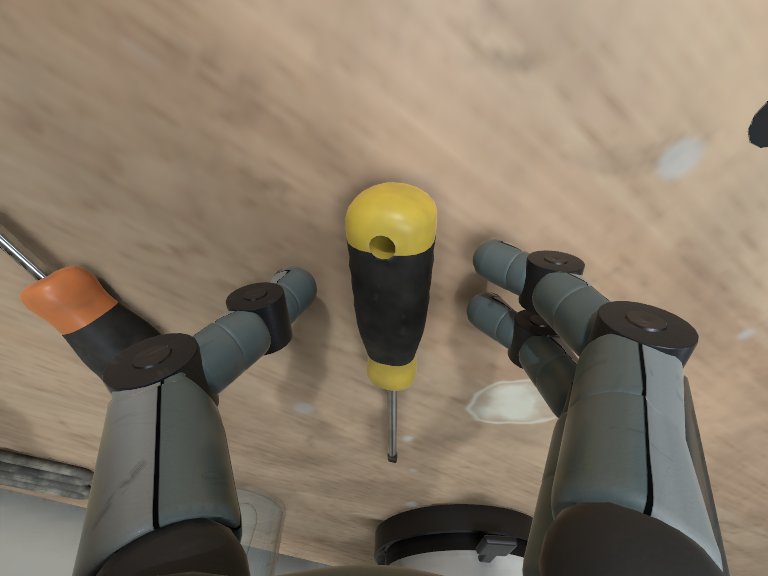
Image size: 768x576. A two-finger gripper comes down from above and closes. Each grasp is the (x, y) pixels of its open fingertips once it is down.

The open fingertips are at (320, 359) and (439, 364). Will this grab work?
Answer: No

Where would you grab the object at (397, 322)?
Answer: [[333, 290], [448, 292]]

